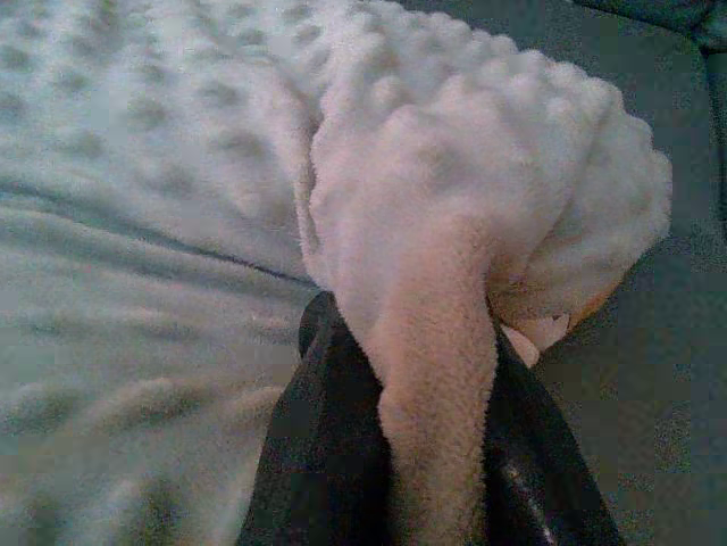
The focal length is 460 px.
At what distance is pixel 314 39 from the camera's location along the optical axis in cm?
13.0

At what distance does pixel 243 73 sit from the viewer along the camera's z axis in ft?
0.38

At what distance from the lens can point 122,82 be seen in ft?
0.38

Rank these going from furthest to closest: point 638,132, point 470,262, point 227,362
1. point 638,132
2. point 227,362
3. point 470,262

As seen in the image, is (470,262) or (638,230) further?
(638,230)

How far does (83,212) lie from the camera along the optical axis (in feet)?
0.34

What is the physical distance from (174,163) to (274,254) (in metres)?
0.03

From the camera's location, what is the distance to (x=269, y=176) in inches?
3.94

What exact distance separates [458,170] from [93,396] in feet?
0.24

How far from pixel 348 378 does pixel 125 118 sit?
8.7cm

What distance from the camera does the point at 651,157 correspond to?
0.12 m

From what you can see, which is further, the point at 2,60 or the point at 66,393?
the point at 2,60

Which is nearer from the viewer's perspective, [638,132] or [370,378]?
[370,378]

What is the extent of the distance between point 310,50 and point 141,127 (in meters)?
0.05

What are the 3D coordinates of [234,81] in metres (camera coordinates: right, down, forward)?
(-0.032, -0.046, 0.113)

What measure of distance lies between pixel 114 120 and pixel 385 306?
8.6 centimetres

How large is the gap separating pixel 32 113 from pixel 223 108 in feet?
0.16

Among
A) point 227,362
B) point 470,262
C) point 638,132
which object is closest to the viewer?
point 470,262

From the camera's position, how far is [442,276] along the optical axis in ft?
0.20

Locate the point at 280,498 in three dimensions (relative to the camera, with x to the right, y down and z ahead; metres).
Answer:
(-0.010, 0.027, 0.053)

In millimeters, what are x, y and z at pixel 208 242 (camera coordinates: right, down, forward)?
(-35, -6, 104)

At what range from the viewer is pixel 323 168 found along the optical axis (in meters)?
0.09

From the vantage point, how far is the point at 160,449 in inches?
2.93
